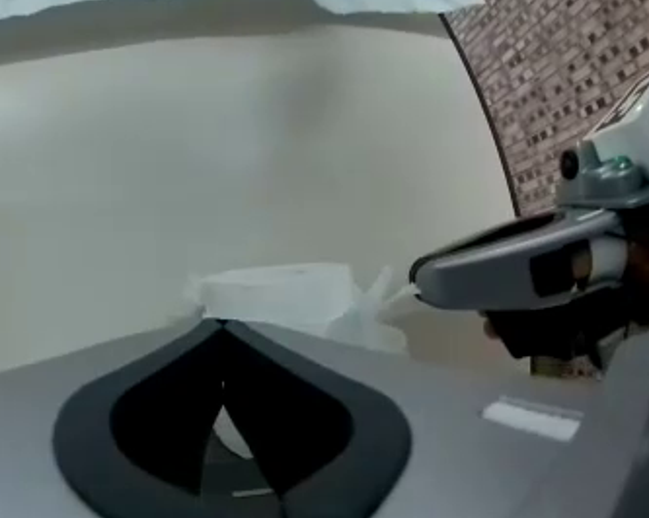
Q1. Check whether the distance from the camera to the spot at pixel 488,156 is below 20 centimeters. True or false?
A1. false

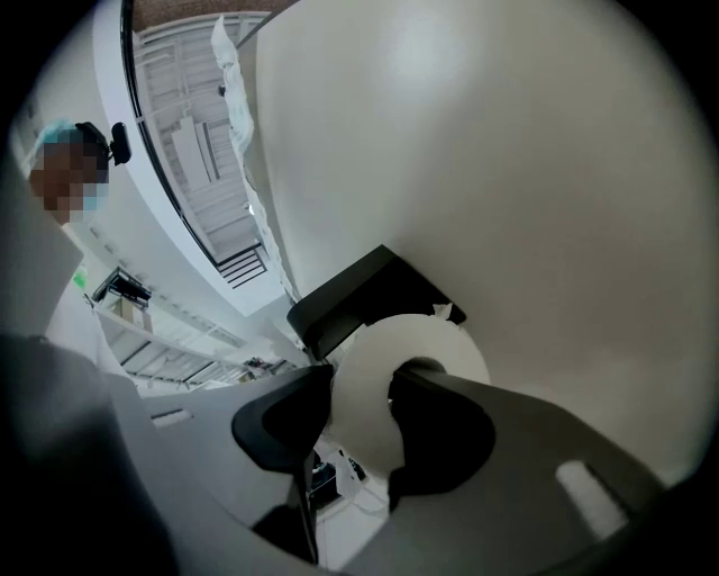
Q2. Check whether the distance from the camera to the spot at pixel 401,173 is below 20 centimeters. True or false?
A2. true

